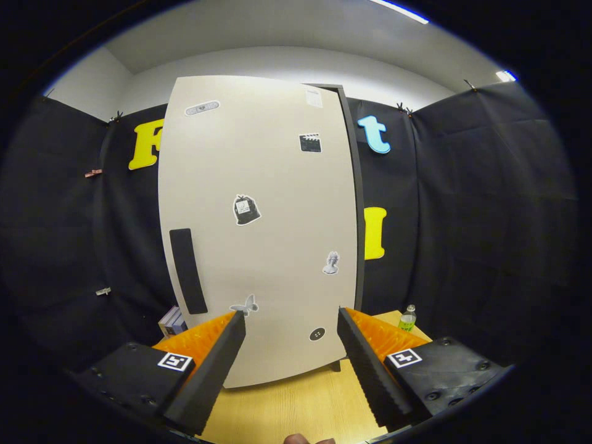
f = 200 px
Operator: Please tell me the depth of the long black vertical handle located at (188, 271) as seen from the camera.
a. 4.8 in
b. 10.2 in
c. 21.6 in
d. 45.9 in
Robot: b. 10.2 in
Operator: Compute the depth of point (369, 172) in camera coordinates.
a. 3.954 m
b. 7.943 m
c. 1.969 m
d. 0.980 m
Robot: d. 0.980 m
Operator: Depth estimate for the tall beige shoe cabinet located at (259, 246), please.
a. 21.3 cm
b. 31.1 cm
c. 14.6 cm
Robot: b. 31.1 cm
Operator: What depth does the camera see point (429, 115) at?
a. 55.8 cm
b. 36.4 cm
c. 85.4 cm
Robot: c. 85.4 cm
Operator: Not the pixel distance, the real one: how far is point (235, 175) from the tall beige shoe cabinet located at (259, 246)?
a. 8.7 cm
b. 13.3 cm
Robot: b. 13.3 cm
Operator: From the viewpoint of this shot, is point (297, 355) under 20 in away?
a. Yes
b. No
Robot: a. Yes
